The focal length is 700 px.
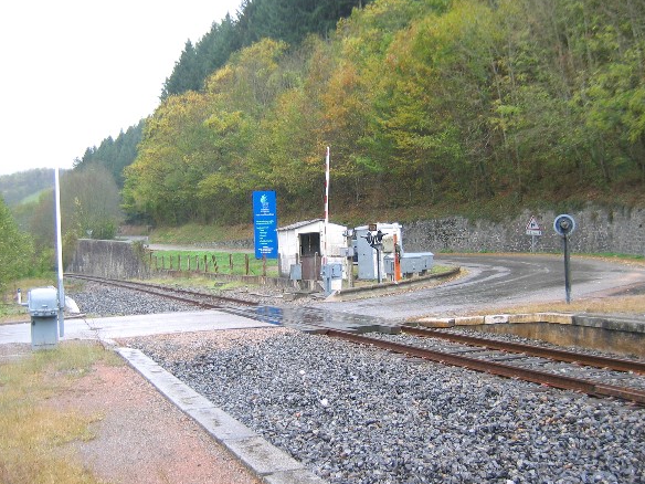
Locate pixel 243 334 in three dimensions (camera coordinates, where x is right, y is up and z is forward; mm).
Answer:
(-1732, -2021, 15384)

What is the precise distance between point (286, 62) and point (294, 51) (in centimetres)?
245

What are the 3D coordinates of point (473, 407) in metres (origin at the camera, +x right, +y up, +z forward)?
(1.64, -1.80, 7.68)

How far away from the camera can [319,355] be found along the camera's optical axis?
12.0 metres

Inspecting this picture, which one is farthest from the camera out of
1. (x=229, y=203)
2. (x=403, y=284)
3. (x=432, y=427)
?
(x=229, y=203)

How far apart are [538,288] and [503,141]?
23.8 meters

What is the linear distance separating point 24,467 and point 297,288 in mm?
21256

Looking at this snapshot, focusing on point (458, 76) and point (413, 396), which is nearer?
point (413, 396)

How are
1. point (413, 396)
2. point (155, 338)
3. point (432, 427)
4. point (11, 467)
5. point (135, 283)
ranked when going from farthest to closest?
point (135, 283)
point (155, 338)
point (413, 396)
point (432, 427)
point (11, 467)

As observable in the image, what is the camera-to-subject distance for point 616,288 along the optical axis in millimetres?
19080

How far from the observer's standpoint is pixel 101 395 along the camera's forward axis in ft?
29.6

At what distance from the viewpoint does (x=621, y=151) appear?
1395 inches

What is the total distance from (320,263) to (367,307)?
650cm

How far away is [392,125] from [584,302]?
2957 centimetres

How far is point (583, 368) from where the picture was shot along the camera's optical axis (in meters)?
9.96

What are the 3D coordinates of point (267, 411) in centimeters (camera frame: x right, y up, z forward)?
(-62, -193, 800)

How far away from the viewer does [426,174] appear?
48.7 meters

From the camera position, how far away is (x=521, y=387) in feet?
28.4

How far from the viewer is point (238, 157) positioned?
63.5 metres

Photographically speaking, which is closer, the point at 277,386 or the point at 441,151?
the point at 277,386

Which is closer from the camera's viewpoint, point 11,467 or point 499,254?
point 11,467

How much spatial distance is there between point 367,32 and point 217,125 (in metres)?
18.0

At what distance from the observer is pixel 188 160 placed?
69968mm
